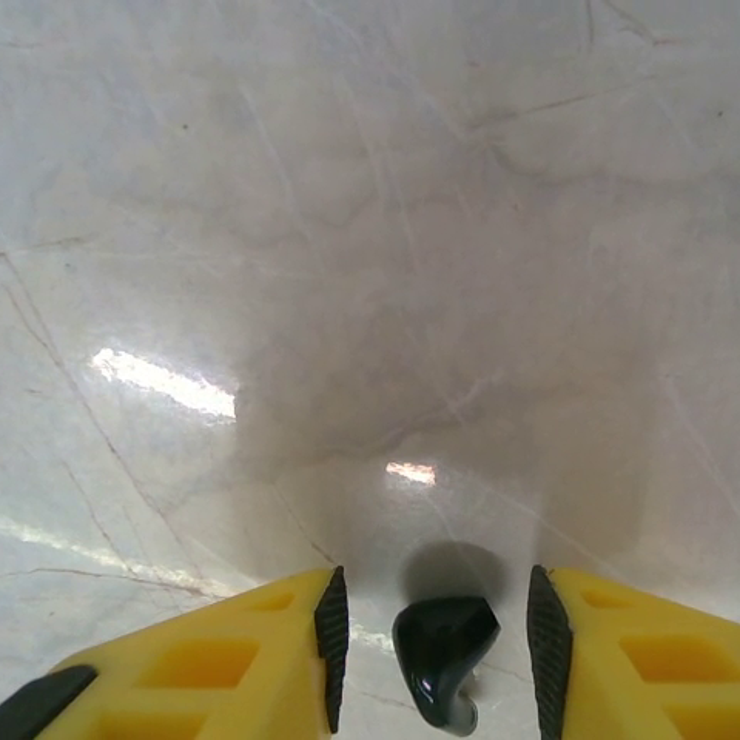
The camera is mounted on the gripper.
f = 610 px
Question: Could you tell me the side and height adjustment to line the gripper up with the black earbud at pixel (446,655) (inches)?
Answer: 0.1 inches to the right, then 0.3 inches down

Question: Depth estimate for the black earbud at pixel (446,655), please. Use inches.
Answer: 3.6 inches

